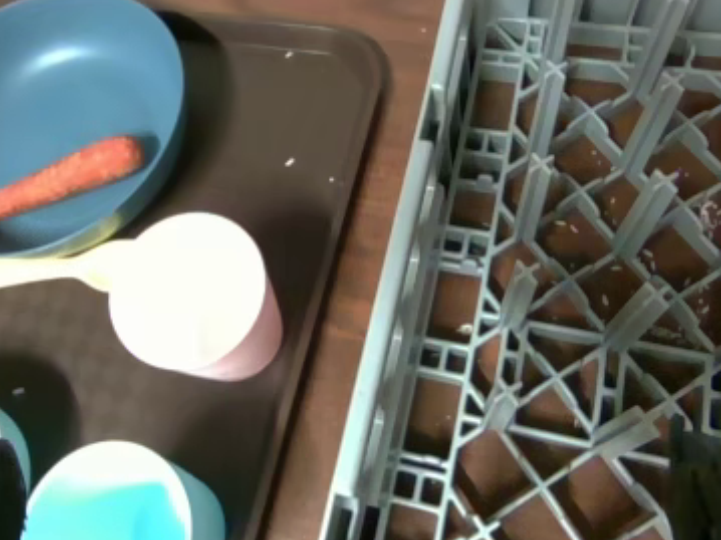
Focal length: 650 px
Measured from the gripper's fingertips, the closer of the light blue bowl at (125, 520) and the black tray at (286, 79) is the light blue bowl.
The displacement taking the black tray at (286, 79) to the grey rack at (683, 247), expressed in the camera's left/right, up/down and forward/back, is 224 mm to the right, 117 mm down and 94 mm back.
Which way the grey rack at (683, 247) moves to reach the carrot, left or right in the image: left.
The vertical direction in the picture that takes the grey rack at (683, 247) to the carrot is up.
